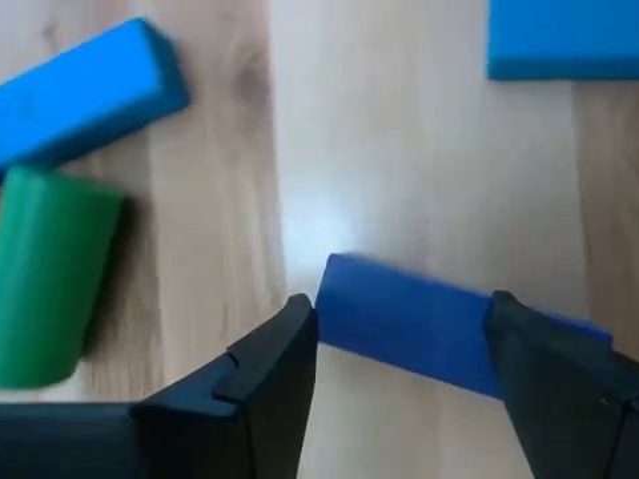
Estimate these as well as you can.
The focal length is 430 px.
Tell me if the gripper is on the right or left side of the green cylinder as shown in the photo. Right.
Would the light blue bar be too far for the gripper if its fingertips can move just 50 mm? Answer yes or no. Yes.
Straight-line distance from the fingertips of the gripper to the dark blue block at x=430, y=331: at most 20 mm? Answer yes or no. Yes.
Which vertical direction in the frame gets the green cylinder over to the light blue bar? Up.
